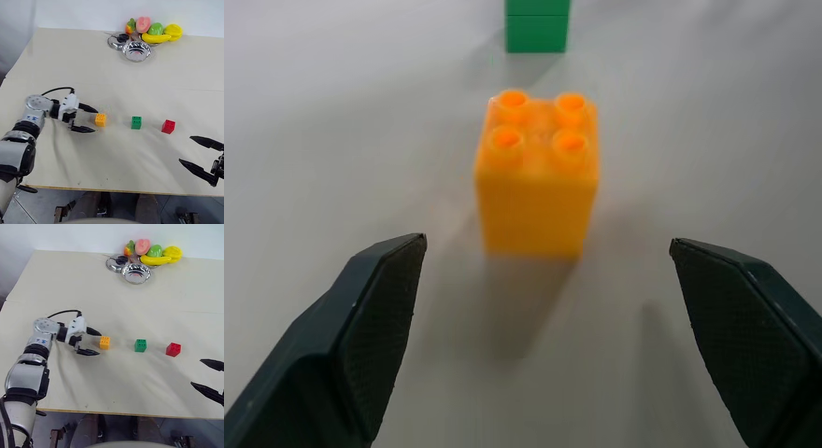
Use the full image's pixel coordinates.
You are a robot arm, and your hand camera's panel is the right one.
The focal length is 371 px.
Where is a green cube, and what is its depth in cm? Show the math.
Pixel: (537, 26)
Edge pixels: (505, 26), (567, 26)
Size in pixels = 567 - 505 = 62 px
Real size: about 3.2 cm
Distance = focal length * real size / size in pixels = 371 * 3.2 / 62 = 19.1 cm
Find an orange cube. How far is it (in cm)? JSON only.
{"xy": [539, 171], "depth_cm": 9.7}
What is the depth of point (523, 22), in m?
0.187
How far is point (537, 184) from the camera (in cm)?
9.8
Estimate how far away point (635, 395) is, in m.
0.093
